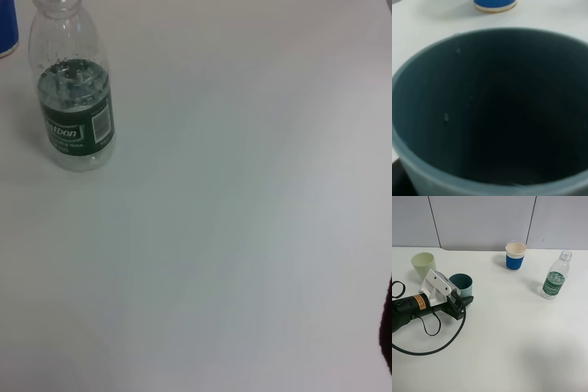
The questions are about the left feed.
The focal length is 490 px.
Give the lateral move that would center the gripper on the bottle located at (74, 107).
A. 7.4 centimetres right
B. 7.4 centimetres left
B
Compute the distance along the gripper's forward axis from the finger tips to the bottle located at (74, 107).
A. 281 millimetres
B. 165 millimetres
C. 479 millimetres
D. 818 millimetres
A
